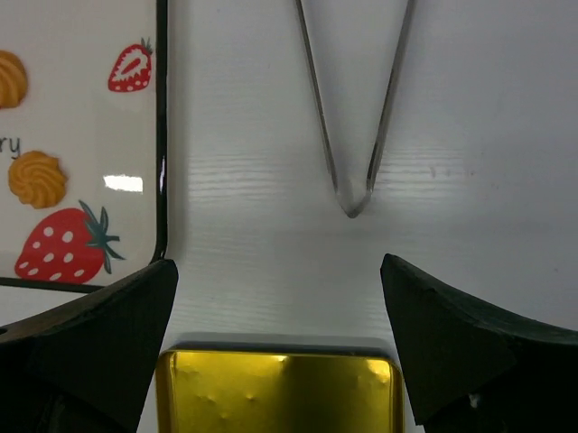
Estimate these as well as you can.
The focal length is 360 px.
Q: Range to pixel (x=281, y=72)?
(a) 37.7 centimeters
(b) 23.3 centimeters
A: (b) 23.3 centimeters
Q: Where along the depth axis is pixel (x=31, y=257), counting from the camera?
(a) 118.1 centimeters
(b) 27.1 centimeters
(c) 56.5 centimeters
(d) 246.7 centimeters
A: (b) 27.1 centimeters
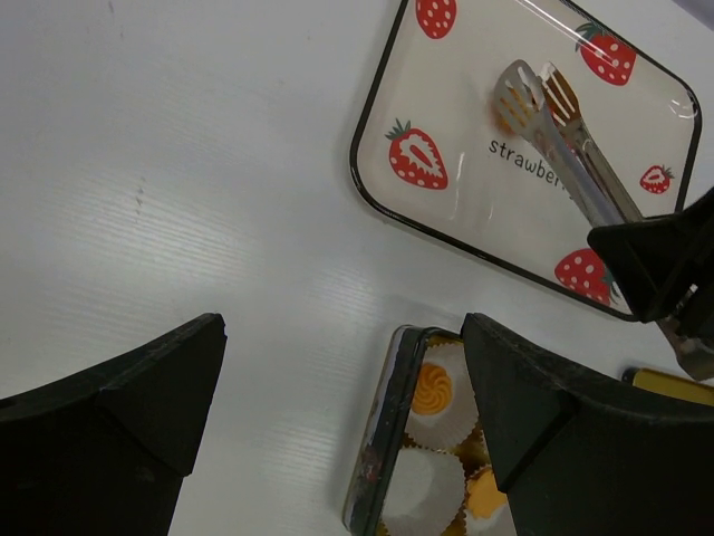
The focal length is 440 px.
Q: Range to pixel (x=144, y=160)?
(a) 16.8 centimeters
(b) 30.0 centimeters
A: (b) 30.0 centimeters
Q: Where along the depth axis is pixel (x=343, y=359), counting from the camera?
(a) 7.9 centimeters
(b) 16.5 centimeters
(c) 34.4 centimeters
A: (c) 34.4 centimeters
